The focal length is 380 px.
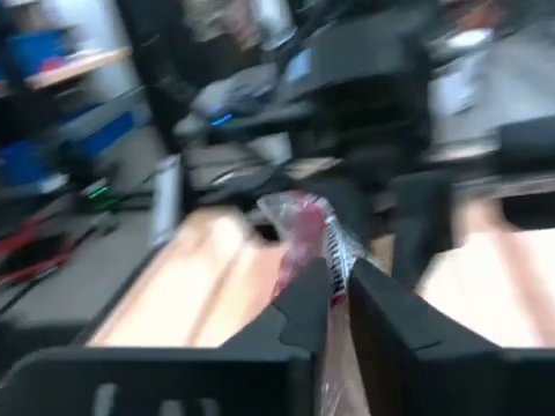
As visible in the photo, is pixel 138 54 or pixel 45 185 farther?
pixel 45 185

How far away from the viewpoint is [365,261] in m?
0.099

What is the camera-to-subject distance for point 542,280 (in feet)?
1.320

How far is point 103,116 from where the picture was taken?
2.333 m

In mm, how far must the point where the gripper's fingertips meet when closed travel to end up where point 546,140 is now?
127

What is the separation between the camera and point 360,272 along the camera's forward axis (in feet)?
0.303

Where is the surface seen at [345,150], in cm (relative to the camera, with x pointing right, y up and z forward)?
(3.9, 3.2, 20.9)

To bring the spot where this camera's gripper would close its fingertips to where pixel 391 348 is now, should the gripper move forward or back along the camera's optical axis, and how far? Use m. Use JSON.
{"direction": "back", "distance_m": 0.039}

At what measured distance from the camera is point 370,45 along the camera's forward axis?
6.80 inches

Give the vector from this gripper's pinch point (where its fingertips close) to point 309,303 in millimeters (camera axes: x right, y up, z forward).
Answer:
(-12, 0, -33)

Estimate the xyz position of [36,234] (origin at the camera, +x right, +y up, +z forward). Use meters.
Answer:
(-1.331, -0.145, 2.153)

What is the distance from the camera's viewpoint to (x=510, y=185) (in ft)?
0.592

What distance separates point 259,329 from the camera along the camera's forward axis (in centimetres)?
6.4

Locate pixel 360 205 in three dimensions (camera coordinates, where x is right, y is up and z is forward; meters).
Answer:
(0.042, 0.001, 0.185)

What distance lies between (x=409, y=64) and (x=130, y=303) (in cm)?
47.6

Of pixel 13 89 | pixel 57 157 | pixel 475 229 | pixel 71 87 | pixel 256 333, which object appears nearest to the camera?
pixel 256 333

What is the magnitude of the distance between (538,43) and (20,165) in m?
5.625

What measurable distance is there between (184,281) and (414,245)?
0.429 meters

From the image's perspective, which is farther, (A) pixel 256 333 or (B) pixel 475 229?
(B) pixel 475 229

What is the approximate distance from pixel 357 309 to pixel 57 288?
6.708 feet

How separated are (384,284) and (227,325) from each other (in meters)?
0.394

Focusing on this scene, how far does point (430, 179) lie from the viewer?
0.570ft

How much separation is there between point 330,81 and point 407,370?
0.487 ft

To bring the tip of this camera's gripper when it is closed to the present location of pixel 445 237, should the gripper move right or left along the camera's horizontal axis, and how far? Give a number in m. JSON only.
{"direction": "right", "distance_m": 0.071}

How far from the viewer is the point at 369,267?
9.5 cm

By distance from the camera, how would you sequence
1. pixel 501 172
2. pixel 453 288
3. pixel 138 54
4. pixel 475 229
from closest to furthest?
pixel 501 172
pixel 453 288
pixel 475 229
pixel 138 54
